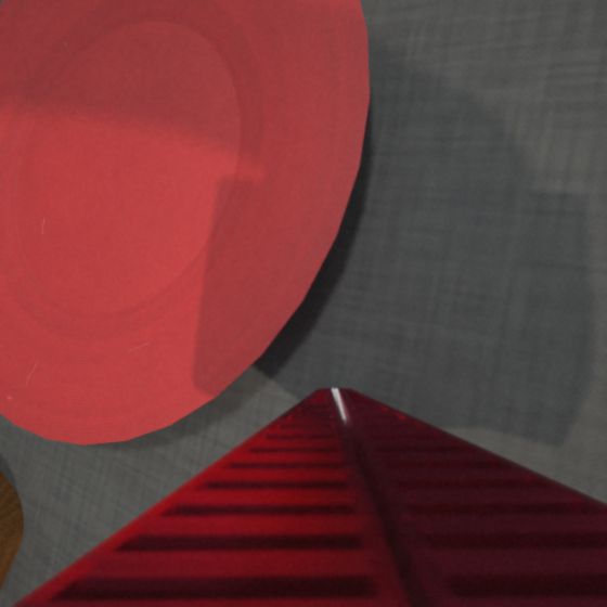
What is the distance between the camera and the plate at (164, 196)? It's about 12.2 cm away.
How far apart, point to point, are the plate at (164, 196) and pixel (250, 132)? Close to 4.5 cm.
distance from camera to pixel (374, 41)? About 10.2 cm.
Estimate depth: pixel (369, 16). Roughly 10.3 cm from the viewpoint.
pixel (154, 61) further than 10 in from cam no
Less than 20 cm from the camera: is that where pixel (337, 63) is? yes
